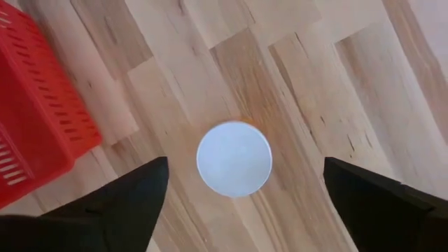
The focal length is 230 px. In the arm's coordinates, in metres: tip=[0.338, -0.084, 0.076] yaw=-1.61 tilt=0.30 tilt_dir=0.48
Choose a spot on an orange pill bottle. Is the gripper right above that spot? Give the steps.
Orange pill bottle: pixel (234, 159)
Spot straight below the gripper: (251, 154)
Error right in the picture ≈ -0.010 m
Error up in the picture ≈ -0.002 m
Picture right, in the arm's axes = (cos(yaw), sin(yaw)) = (cos(-1.61), sin(-1.61)) = (-0.039, -0.999)
Picture up, in the arm's axes = (-sin(yaw), cos(yaw)) = (0.999, -0.039)
Move = error right × picture right + error up × picture up = -0.010 × (-0.039, -0.999) + (-0.002) × (0.999, -0.039) = (-0.002, 0.010) m
New position = tip + move = (0.338, -0.084) + (-0.002, 0.010) = (0.336, -0.074) m
Distance to move = √((-0.002)² + 0.010²) = 0.010 m
Lined up (within 0.02 m)? 0.010 < 0.02, so yes
